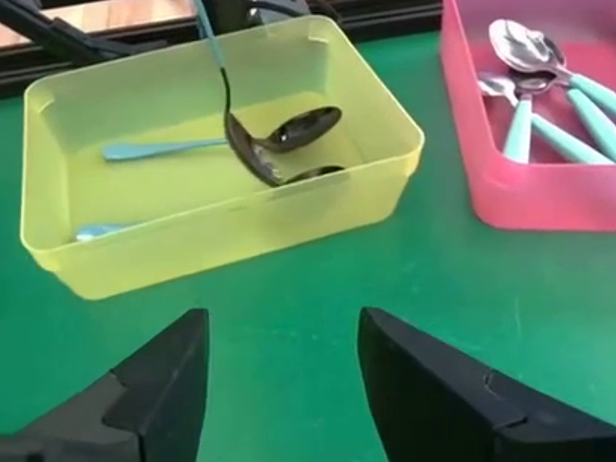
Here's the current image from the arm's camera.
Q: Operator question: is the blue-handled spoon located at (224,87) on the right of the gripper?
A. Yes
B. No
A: B
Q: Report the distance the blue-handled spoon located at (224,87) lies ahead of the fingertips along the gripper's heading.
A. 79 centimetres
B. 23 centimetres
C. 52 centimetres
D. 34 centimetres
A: D
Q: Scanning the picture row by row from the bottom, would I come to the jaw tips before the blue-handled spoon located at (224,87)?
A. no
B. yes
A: B
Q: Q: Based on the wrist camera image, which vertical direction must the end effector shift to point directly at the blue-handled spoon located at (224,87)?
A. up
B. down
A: A
